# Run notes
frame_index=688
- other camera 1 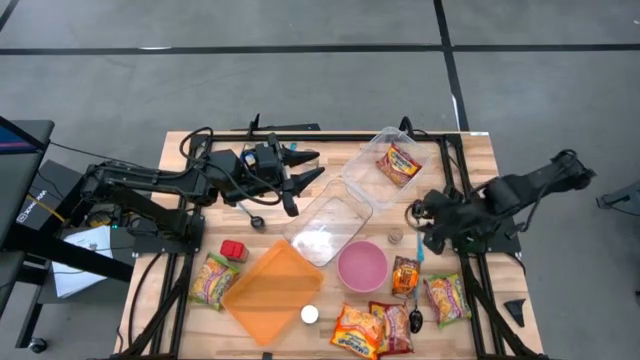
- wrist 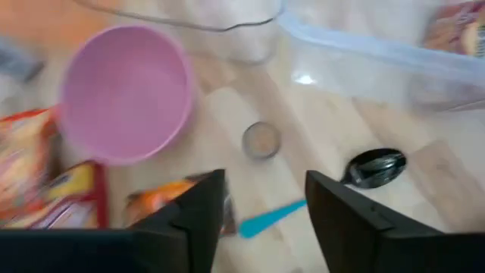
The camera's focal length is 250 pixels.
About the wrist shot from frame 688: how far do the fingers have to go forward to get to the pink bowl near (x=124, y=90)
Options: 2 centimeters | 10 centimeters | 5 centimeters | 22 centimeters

22 centimeters

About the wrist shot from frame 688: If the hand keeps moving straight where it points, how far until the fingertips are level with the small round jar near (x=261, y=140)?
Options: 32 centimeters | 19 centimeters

19 centimeters

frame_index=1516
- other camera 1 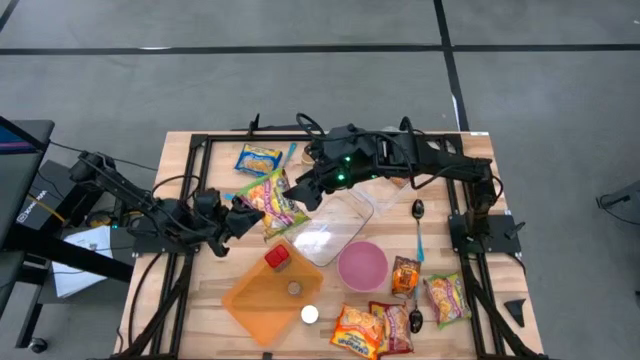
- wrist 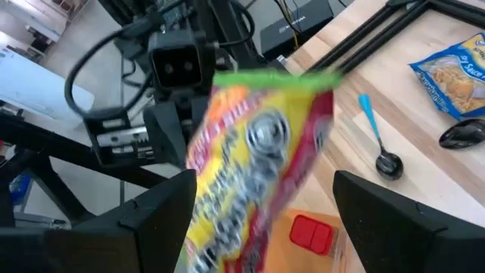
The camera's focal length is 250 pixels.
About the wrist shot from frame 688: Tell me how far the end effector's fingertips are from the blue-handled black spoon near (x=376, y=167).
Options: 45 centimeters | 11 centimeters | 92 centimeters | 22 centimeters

22 centimeters

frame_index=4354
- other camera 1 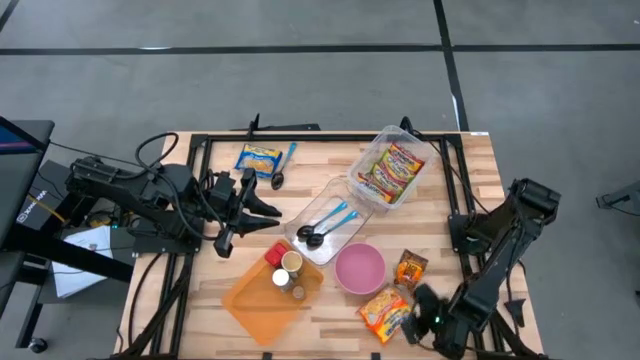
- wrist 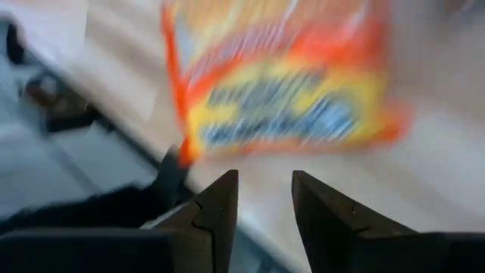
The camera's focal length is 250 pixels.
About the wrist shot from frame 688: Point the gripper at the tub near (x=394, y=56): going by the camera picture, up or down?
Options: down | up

up

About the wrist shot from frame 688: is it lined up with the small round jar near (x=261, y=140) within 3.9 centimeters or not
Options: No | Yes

No

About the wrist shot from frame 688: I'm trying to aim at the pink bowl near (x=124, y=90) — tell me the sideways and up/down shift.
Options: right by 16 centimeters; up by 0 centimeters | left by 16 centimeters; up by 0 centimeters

left by 16 centimeters; up by 0 centimeters

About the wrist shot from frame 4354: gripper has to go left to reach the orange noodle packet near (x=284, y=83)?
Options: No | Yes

No

